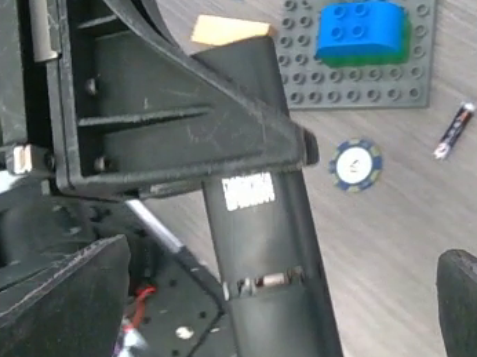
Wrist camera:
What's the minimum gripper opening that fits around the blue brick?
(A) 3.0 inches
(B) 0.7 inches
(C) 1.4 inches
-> (C)
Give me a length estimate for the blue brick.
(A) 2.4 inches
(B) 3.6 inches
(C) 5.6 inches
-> (A)
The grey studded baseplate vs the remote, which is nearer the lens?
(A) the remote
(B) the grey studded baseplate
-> (A)
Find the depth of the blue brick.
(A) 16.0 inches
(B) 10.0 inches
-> (A)
